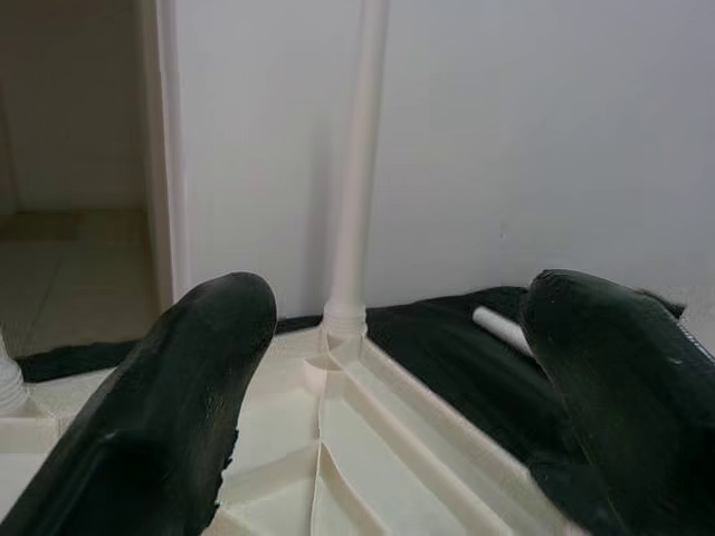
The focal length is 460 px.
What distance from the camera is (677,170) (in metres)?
0.848

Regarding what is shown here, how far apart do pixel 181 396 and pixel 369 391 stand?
371mm

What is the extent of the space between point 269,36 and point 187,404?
1.733ft

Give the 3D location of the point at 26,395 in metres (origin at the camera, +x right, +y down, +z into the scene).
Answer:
(-0.276, 0.110, 0.380)

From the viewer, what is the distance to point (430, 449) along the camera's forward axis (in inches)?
14.66

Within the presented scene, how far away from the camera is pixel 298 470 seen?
34.2 centimetres

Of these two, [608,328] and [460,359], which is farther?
[460,359]

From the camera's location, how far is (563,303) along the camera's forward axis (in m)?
0.086

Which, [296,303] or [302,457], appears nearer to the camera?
[302,457]

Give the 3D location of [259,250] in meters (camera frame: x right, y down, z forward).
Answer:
(-0.121, -0.018, 0.566)

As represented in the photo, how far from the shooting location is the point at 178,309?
76mm

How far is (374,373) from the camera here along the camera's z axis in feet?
1.507

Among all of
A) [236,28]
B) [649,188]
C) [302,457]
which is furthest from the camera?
[649,188]

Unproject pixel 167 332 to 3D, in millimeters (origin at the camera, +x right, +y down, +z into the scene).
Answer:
(-29, 10, 70)

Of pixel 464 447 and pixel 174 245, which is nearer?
pixel 464 447

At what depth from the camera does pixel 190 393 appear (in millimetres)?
64

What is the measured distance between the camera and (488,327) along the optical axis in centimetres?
62.1

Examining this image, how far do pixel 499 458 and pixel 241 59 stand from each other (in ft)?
1.550

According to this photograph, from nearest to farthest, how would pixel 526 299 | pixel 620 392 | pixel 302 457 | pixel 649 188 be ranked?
1. pixel 620 392
2. pixel 526 299
3. pixel 302 457
4. pixel 649 188

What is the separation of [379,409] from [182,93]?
1.279 feet

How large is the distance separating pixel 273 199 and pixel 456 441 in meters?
0.343

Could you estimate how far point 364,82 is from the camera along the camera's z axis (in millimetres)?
433

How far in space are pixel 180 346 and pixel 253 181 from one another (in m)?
0.497
